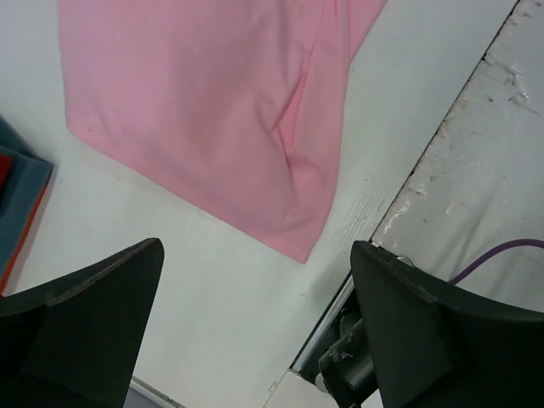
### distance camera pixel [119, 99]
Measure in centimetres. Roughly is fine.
42 centimetres

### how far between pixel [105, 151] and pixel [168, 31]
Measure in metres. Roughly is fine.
0.17 metres

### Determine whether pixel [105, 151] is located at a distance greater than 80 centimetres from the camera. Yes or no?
No

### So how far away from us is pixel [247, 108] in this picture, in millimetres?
408 millimetres

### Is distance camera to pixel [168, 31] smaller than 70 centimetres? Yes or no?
Yes

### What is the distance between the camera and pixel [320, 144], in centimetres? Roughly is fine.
41 centimetres

